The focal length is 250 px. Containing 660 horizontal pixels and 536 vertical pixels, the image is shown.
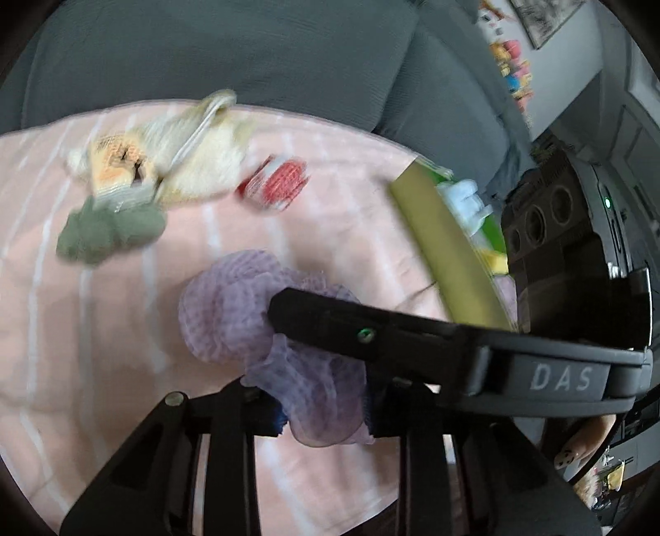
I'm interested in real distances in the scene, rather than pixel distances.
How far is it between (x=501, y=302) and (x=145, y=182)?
333 millimetres

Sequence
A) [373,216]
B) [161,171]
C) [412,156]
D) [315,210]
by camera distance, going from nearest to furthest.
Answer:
[161,171]
[315,210]
[373,216]
[412,156]

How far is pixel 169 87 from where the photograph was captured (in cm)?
21.6

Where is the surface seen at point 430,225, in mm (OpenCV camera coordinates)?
(126, -57, 296)

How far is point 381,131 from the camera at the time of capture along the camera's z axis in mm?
487

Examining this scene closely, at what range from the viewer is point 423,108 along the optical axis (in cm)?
45.7

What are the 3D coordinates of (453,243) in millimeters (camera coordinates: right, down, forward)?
(144, -33, 267)

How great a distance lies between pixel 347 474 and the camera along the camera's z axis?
0.131 m

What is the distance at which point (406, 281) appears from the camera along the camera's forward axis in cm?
25.9

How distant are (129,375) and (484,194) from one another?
1090 mm

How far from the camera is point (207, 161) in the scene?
0.559 ft

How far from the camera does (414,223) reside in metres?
0.319

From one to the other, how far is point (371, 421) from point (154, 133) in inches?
9.96

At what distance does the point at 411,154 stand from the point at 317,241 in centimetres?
38.4

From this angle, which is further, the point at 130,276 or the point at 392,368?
the point at 130,276

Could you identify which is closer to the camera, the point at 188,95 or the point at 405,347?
the point at 405,347

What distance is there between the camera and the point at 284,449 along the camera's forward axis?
12.6cm
